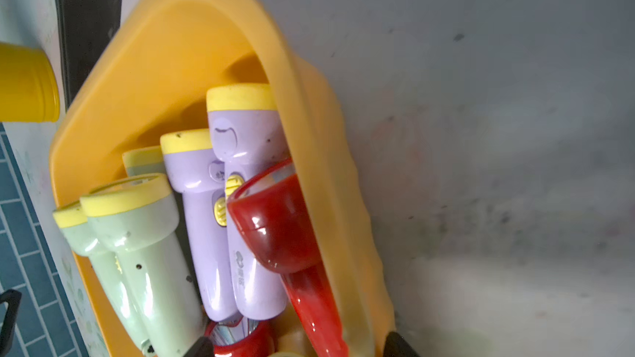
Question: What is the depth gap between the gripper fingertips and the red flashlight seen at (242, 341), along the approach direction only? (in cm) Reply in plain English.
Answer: The remaining forward travel before the fingers are even with the red flashlight seen at (242, 341) is 3.2 centimeters.

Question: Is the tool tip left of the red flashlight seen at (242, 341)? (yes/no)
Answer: no

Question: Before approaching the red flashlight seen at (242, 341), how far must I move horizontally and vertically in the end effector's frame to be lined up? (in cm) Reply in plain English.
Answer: The sideways and vertical offset from the gripper's axis to the red flashlight seen at (242, 341) is 2.8 centimeters left and 4.4 centimeters down.

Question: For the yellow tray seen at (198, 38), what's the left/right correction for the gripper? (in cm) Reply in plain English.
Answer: The lateral move that lines the hand up with the yellow tray seen at (198, 38) is 3.8 centimeters left.

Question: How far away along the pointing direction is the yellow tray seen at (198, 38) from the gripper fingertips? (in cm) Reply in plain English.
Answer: Along where the gripper points, the separation between its tips and the yellow tray seen at (198, 38) is 5.3 centimeters.

